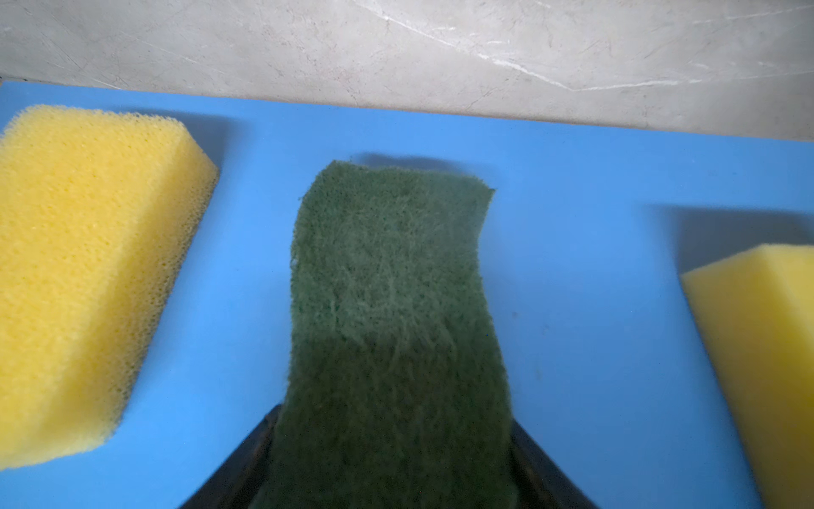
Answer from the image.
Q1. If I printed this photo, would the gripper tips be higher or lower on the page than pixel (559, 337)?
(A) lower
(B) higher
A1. A

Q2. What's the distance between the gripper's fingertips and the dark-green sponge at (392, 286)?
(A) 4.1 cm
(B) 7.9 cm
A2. A

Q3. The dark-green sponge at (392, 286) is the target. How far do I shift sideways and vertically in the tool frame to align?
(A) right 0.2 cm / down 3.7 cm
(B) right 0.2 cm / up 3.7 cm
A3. B

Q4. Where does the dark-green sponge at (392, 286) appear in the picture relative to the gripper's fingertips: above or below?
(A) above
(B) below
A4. A

